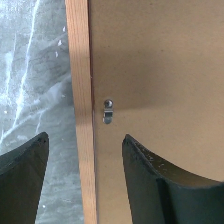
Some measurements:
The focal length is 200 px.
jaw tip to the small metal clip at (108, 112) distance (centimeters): 4
